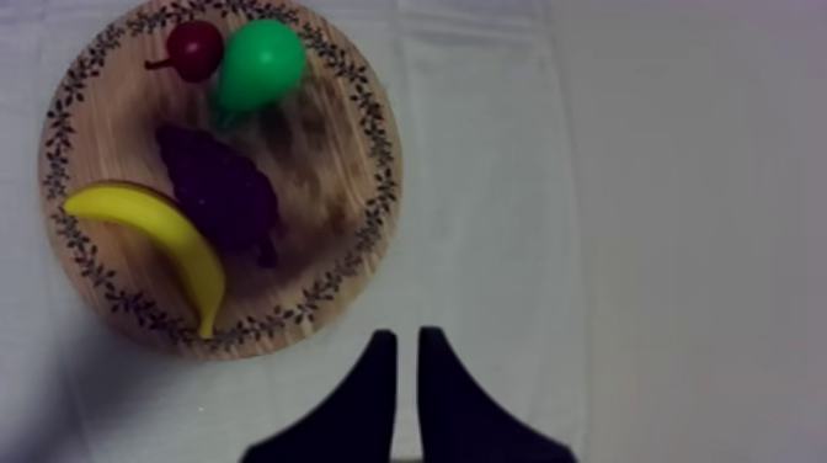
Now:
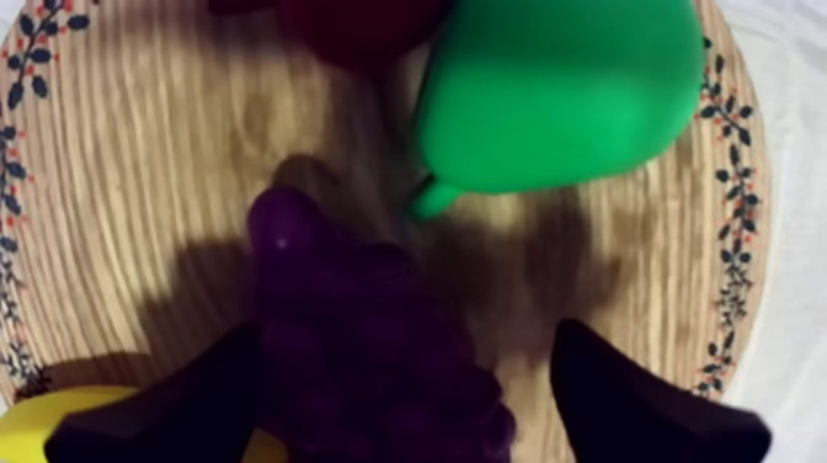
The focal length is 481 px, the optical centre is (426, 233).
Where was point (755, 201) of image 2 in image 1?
[378, 105]
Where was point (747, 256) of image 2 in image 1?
[382, 131]
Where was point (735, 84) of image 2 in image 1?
[353, 59]
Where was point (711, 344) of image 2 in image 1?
[377, 175]
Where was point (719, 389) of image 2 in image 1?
[394, 200]
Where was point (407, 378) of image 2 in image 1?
[220, 158]
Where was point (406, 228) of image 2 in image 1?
[220, 136]
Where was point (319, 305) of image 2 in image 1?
[192, 144]
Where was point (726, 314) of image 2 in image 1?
[380, 159]
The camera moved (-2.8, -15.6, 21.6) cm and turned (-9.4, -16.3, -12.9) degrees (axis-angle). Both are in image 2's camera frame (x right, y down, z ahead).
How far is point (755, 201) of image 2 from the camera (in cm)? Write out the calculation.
Match in image 1: (378, 105)
Lens distortion: too large to triangulate
Estimated depth ≈ 15.8 cm
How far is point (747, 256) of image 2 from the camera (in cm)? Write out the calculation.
Match in image 1: (382, 131)
Lens distortion: too large to triangulate
Estimated depth ≈ 16.4 cm
